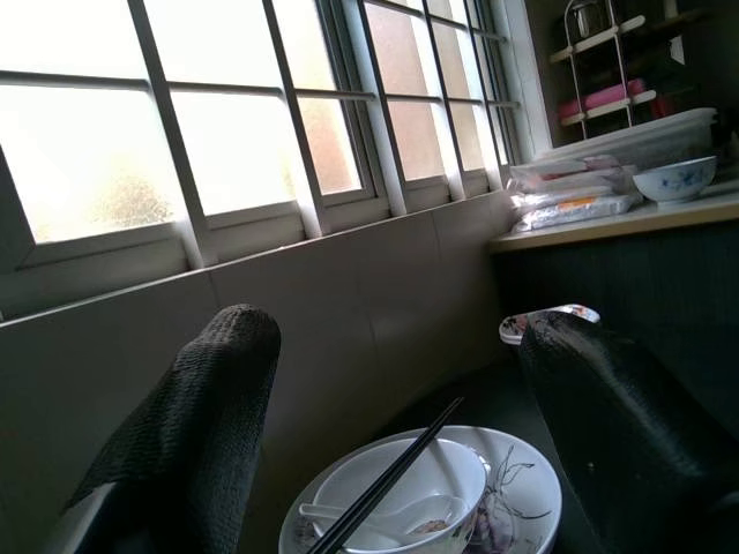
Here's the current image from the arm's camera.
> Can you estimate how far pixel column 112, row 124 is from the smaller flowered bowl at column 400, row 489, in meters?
0.45
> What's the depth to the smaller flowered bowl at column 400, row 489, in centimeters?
39
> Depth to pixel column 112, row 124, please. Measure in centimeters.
48
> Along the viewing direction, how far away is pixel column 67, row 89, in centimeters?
44
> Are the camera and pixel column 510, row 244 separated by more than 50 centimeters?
yes
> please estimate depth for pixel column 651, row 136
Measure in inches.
34
